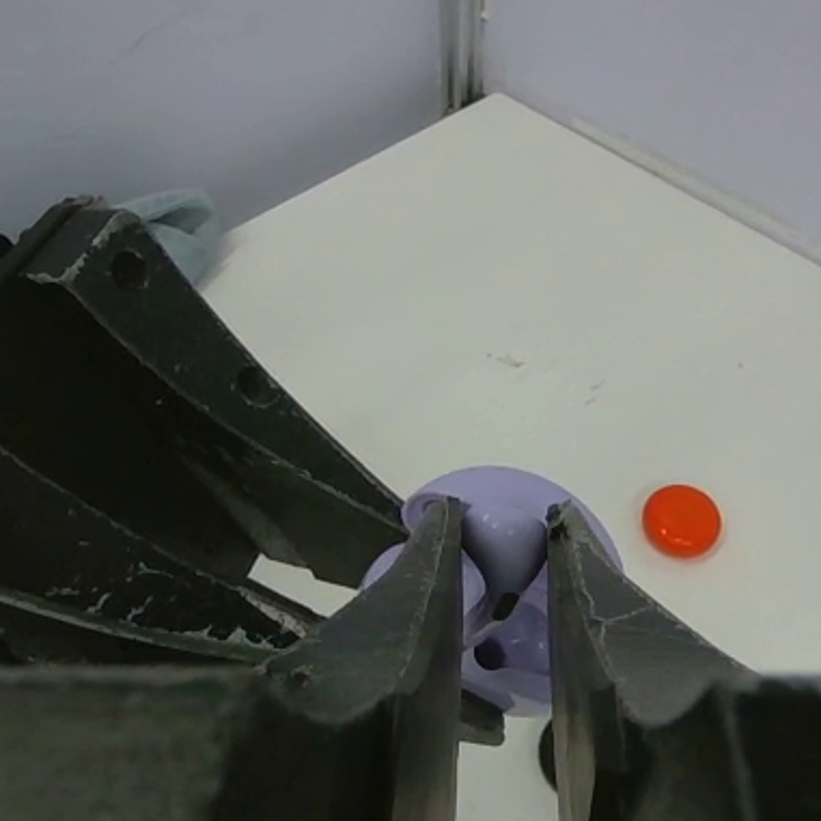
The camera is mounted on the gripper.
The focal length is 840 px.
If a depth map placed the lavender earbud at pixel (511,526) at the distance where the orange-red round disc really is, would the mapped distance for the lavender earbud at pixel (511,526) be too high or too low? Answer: Too high
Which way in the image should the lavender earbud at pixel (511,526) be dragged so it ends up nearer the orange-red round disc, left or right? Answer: Right
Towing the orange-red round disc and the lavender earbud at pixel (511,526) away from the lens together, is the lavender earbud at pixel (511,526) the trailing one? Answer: Yes
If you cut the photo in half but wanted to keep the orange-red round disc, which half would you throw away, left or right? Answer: Left
